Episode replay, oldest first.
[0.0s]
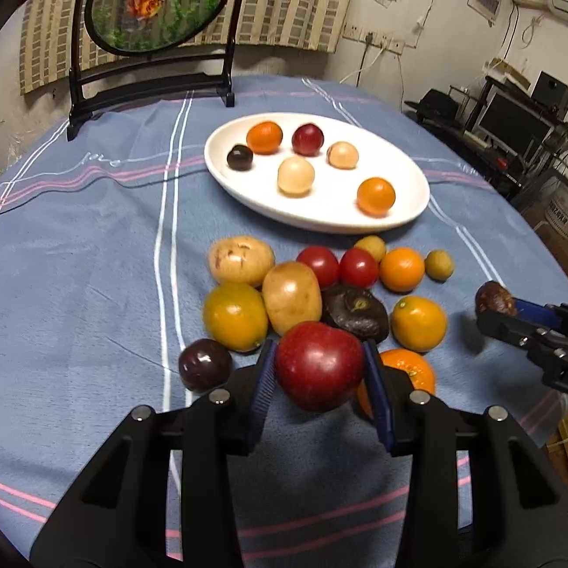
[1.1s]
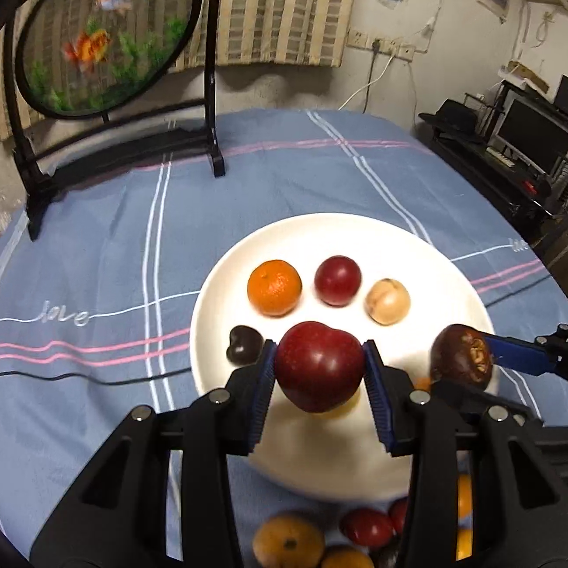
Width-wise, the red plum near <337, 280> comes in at 3.8 cm.
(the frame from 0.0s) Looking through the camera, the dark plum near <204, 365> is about 12.5 cm away.
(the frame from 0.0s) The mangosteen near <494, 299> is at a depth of 15.5 cm.
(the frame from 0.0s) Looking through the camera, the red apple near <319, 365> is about 9.8 cm away.
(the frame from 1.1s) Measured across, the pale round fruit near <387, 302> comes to 4.0 cm.
